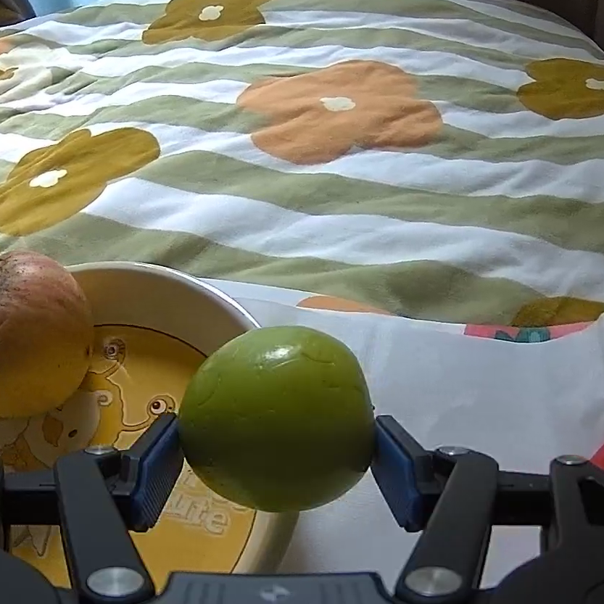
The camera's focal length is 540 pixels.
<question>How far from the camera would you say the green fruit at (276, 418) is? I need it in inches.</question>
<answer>4.7 inches.</answer>
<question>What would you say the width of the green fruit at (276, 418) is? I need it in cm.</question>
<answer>4.7 centimetres.</answer>
